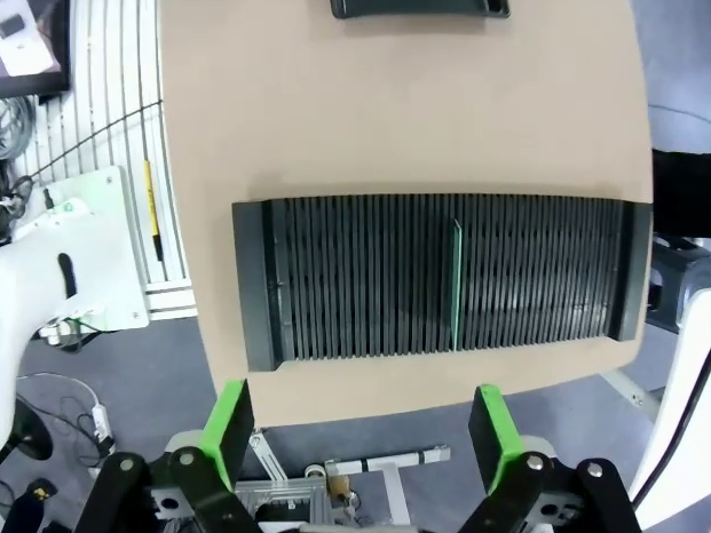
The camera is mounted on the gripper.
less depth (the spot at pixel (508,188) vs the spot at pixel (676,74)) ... the spot at pixel (508,188)
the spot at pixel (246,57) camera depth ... 38.4 centimeters
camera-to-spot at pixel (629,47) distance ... 39.9 centimeters
